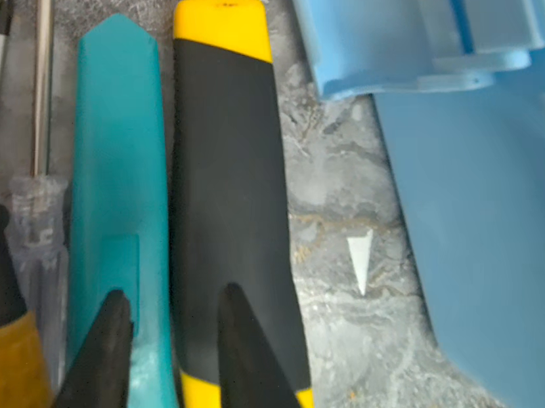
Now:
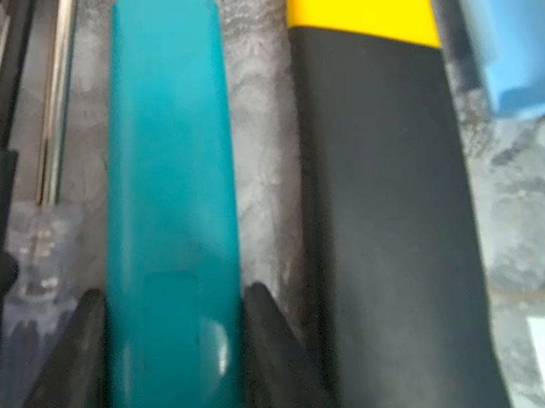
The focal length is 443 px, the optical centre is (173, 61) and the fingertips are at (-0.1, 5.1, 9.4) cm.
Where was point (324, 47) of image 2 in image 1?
[194, 55]
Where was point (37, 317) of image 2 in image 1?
[40, 257]
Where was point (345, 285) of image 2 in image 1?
[195, 222]
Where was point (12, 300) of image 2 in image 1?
[20, 246]
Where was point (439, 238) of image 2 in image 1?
[261, 190]
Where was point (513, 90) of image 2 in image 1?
[332, 82]
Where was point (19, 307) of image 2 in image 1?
[26, 251]
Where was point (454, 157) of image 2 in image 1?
[274, 134]
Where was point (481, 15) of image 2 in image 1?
[310, 32]
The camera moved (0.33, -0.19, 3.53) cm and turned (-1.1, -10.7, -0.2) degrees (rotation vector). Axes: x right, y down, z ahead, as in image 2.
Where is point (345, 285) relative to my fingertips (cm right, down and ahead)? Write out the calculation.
Same point in image 1: (195, 222)
Lens distortion: small
Without the rotation = (195, 222) rotated by (1.1, 10.7, 0.2) degrees = (279, 217)
Shift in y = 217 - 285 = -68 px
Pixels from centre = 217 - 61 = 156 px
Depth = (focal length * move down - pixels from centre * move ahead) / shift = (443 * (-0.19) - 156 * 3.53) / (-68) = (-84.17 - 550.68) / (-68) = -634.85 / (-68) = 9.3 cm
Right of the camera ~ 3.7 cm
Down from the camera ~ 4.4 cm
From the fingertips = (right, down, depth) - fingertips = (3.7, 4.4, 9.3) - (-0.1, 5.1, 9.4) = (3.8, -0.7, -0.1) cm
Would the fingertips close on that exact spot? maybe
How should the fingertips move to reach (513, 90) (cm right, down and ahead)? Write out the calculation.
Same point in image 1: (332, 82)
Lens distortion: small
Without the rotation = (332, 82) rotated by (1.1, 10.7, 0.2) degrees = (433, 76)
Shift in x = 433 - 513 = -80 px
Pixels from centre = 433 - 173 = 260 px
Depth = (focal length * move right - pixels from centre * move ahead) / shift = (443 * 0.33 - 260 * 3.53) / (-80) = (146.19 - 917.8) / (-80) = -771.61 / (-80) = 9.6 cm
Right of the camera = (x - centre x) * depth / focal length = (513 - 173) * 9.6 / 443 = 7.4 cm
Down from the camera = (y - centre y) * depth / focal length = (90 - 61) * 9.6 / 443 = 0.6 cm
From the fingertips = (right, down, depth) - fingertips = (7.4, 0.6, 9.6) - (-0.1, 5.1, 9.4) = (7.5, -4.5, 0.2) cm
Would the fingertips close on that exact spot? no
